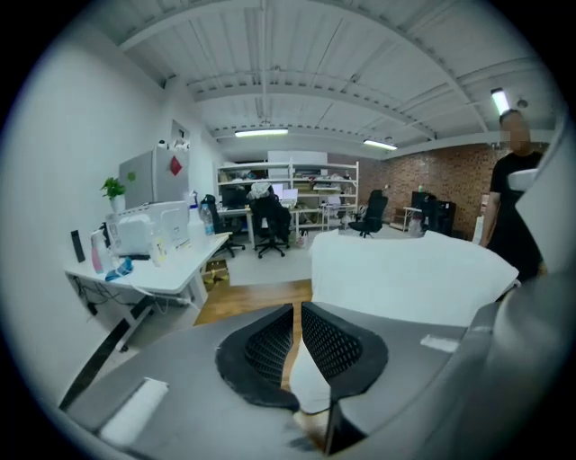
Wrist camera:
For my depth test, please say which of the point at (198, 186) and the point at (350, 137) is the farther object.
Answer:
the point at (350, 137)
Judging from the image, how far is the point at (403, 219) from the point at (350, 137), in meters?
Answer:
roughly 2.99 meters
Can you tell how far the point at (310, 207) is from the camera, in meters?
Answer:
roughly 3.90 meters
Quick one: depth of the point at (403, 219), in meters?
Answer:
roughly 3.52 meters
